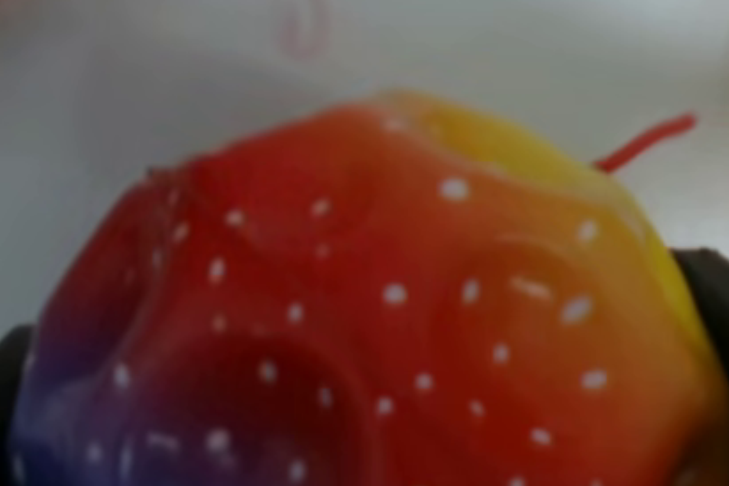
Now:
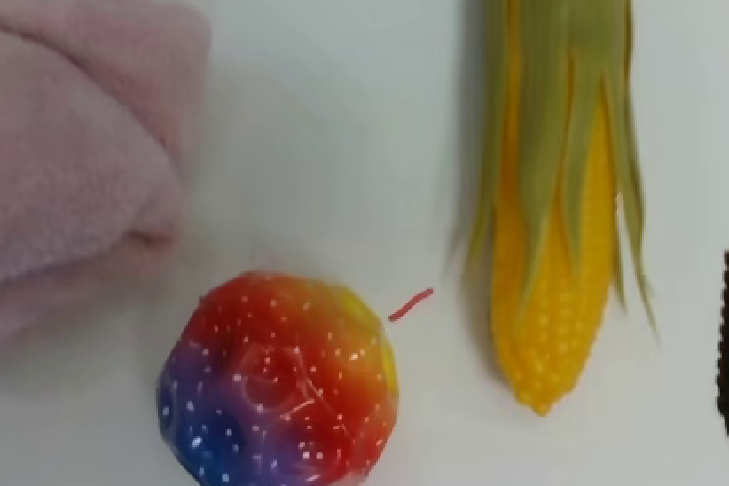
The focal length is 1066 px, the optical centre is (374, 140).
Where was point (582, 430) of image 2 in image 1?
out of view
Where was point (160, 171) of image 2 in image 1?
out of view
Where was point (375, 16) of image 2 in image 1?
out of view
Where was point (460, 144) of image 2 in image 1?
out of view
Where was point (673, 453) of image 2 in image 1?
out of view
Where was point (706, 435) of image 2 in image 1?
out of view
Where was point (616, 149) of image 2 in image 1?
out of view
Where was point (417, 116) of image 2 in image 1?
out of view
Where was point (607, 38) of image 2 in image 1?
out of view
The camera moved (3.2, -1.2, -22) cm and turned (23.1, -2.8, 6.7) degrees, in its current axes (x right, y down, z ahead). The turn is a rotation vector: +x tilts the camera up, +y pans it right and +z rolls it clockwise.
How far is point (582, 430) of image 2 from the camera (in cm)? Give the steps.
Same point in image 1: out of view, so can't triangulate
Estimated depth ≈ 31.7 cm
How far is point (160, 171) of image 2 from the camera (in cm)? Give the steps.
Same point in image 1: out of view, so can't triangulate
Estimated depth ≈ 32.8 cm
